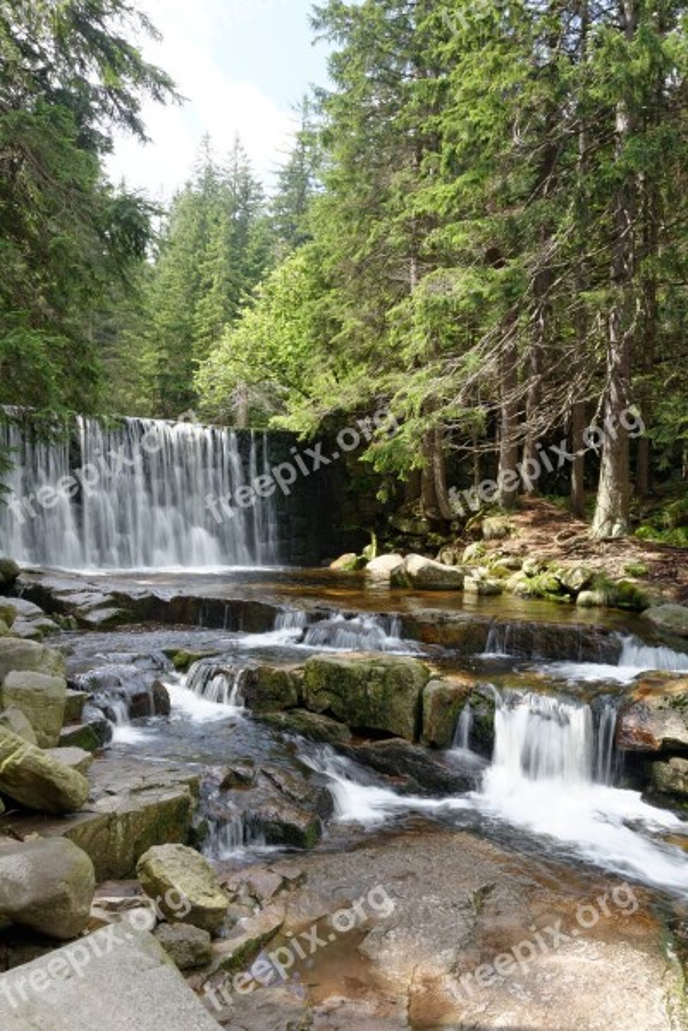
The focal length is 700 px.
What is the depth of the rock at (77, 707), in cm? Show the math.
Edge pixels: (74, 689), (68, 725)
Actual size ~ 34.1 cm
Size in the image = sqrt((74 - 68)**2 + (725 - 689)**2) = 36 px
Distance = focal length * actual size / size in the image = 700 * 34.1 / 36 = 663.1 cm
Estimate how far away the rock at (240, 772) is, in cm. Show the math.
Edge pixels: (222, 774), (256, 774)
Actual size ~ 29.3 cm
Size in the image = 256 - 222 = 34 px
Distance = focal length * actual size / size in the image = 700 * 29.3 / 34 = 603.2 cm
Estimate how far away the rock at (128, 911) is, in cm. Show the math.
Edge pixels: (90, 911), (158, 916)
Actual size ~ 37.4 cm
Size in the image = sqrt((158 - 90)**2 + (916 - 911)**2) = 68 px
Distance = focal length * actual size / size in the image = 700 * 37.4 / 68 = 385.0 cm
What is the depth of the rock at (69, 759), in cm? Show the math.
Edge pixels: (47, 750), (87, 772)
Actual size ~ 33.6 cm
Size in the image = sqrt((87 - 47)**2 + (772 - 750)**2) = 46 px
Distance = focal length * actual size / size in the image = 700 * 33.6 / 46 = 511.3 cm
